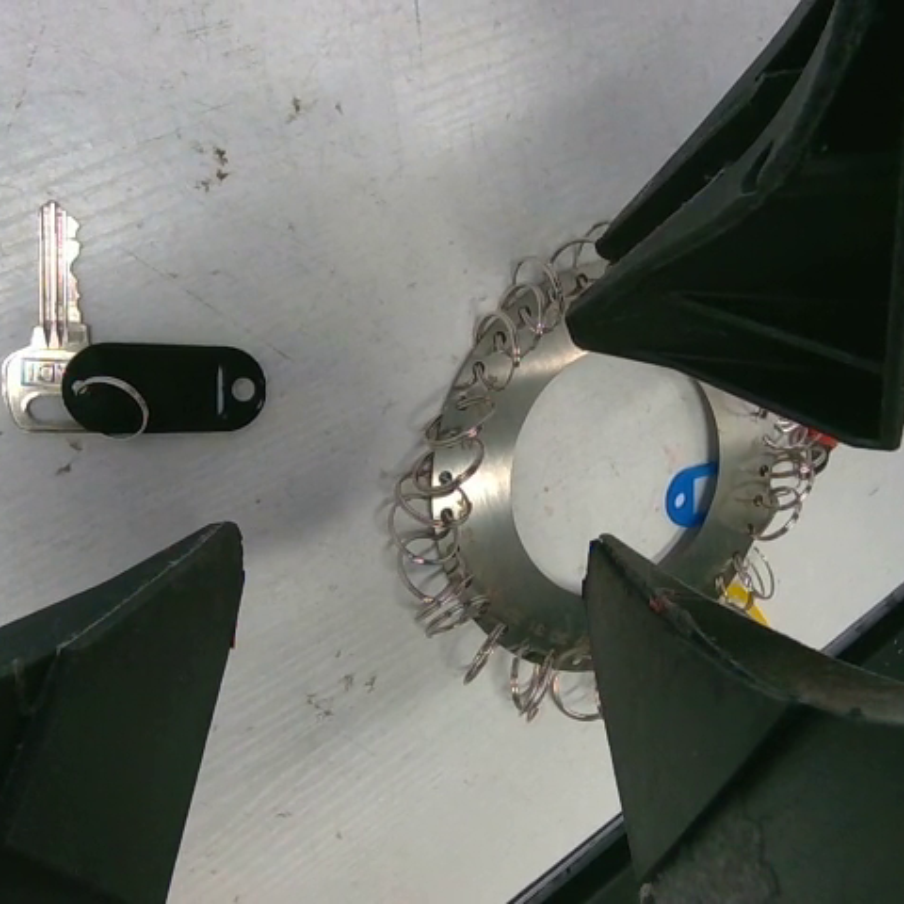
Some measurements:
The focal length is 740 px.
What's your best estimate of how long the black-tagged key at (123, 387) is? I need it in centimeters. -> I make the black-tagged key at (123, 387) about 4.7 centimeters.
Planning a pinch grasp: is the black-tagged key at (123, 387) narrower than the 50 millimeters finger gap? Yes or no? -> Yes.
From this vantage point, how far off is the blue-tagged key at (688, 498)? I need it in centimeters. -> Its depth is about 27.1 centimeters.
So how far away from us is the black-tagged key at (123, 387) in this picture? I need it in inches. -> About 6.8 inches from the camera.
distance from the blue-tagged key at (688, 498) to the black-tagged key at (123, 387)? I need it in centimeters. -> About 19.5 centimeters apart.
